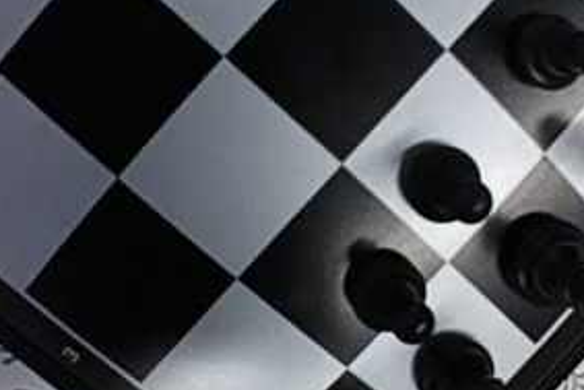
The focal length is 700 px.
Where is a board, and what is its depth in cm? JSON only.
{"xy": [110, 5], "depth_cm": 12.7}
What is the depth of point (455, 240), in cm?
14.7
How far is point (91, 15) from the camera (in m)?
0.127
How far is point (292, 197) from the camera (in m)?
0.140
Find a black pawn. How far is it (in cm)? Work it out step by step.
Pixel: (440, 182)
Edges: (443, 222), (448, 148)
Span in the image = √((448 − 443)² + (222 − 148)²) = 74 px
Actual span ≈ 1.5 cm
Distance = focal length × actual span / span in the image = 700 × 1.5 / 74 = 14.2 cm
